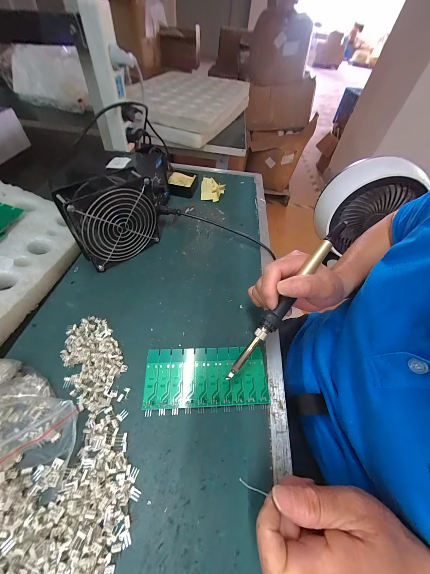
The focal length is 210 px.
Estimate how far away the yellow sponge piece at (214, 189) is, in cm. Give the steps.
Endpoints: (212, 178), (212, 202)
Real size ≈ 5.7 cm
Apparent size = 202 - 178 = 24 px
Depth = focal length × real size / apparent size = 210 × 5.7 / 24 = 49.9 cm
